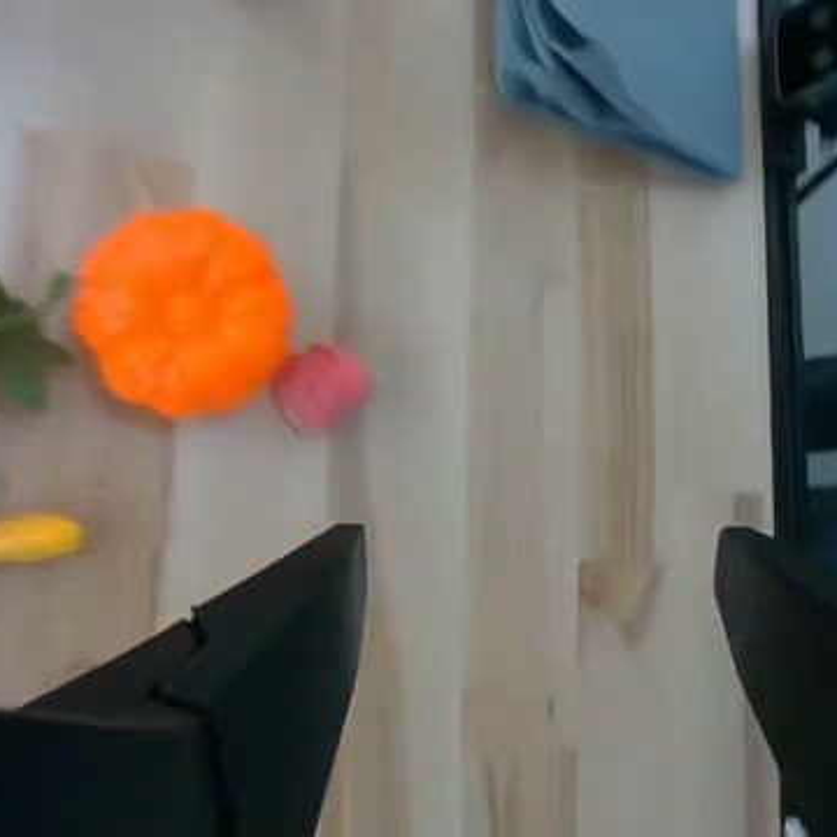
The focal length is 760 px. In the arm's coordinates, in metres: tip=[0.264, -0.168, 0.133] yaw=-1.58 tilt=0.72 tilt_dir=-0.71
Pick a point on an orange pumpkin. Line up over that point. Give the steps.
Orange pumpkin: pixel (182, 312)
Where the gripper would land: (294, 559)
Error right in the image ≈ -0.041 m
Error up in the image ≈ 0.057 m
Image right, in the arm's axes = (cos(yaw), sin(yaw)) = (cos(-1.58), sin(-1.58)) = (-0.009, -1.000)
Image up, in the arm's axes = (-sin(yaw), cos(yaw)) = (1.000, -0.009)
Move = error right * image right + error up * image up = -0.041 * (-0.009, -1.000) + 0.057 * (1.000, -0.009) = (0.057, 0.040) m
Target = tip + move = (0.264, -0.168) + (0.057, 0.040) = (0.321, -0.128) m
Length of the move = sqrt(0.057^2 + 0.040^2) = 0.070 m
Lined up already (within 0.02 m)? 0.070 >= 0.02, so no
